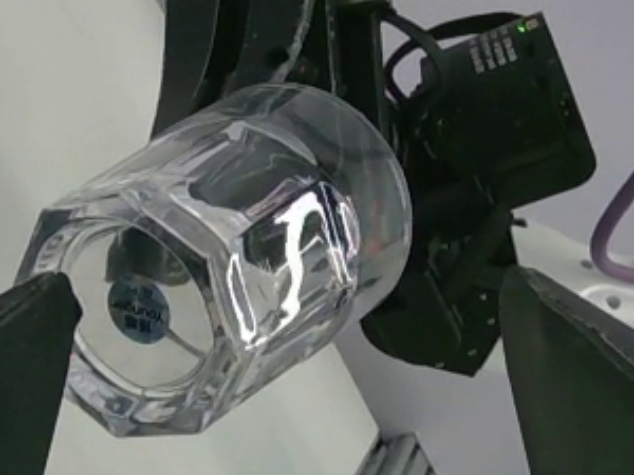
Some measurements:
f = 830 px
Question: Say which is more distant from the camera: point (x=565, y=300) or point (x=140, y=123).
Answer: I think point (x=140, y=123).

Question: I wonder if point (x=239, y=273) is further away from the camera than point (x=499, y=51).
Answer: no

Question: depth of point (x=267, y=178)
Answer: Looks like 15.6 cm.

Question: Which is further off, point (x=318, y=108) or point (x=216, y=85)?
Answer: Point (x=216, y=85) sits farther back.

